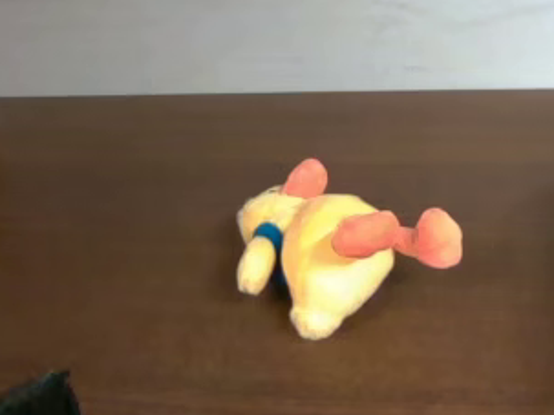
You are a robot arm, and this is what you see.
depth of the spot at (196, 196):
48.5 cm.
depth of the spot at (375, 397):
29.4 cm.
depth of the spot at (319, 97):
61.9 cm.
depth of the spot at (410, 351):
31.5 cm.
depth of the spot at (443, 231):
30.6 cm.
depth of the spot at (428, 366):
30.5 cm.
